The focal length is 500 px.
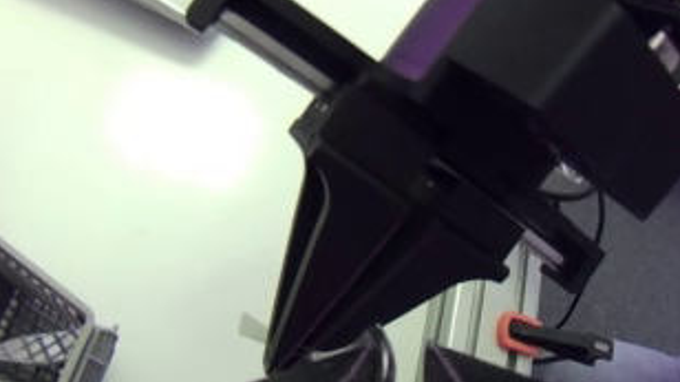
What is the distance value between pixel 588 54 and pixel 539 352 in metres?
0.331

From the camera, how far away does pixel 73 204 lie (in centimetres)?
31.0

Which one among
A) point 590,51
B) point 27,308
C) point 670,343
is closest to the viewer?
point 590,51

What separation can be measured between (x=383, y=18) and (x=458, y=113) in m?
0.395

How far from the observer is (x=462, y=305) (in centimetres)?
35.1

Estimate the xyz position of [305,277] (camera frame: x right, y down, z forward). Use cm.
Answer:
(-1.0, 2.3, 13.5)

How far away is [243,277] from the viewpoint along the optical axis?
1.106ft

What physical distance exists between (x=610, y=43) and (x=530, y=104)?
0.061 ft

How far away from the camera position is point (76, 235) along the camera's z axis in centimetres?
30.2

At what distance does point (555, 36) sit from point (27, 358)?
0.265 m

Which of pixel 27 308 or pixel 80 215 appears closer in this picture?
pixel 27 308

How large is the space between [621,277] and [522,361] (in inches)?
57.78

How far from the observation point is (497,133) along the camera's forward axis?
127 mm

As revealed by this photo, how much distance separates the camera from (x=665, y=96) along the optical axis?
3.15 inches

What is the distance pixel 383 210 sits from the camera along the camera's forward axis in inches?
5.00

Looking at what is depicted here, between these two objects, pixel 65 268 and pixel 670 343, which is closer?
pixel 65 268

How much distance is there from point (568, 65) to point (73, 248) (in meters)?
0.315

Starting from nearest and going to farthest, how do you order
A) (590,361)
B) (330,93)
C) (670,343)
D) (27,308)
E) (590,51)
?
(590,51)
(330,93)
(27,308)
(590,361)
(670,343)

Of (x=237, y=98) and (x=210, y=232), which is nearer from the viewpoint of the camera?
(x=210, y=232)

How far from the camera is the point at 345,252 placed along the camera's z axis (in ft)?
0.434

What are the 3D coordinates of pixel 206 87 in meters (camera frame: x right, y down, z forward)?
(-0.106, -0.082, 0.381)

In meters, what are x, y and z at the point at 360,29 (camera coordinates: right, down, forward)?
(0.018, -0.157, 0.468)

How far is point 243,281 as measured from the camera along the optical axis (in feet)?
1.101
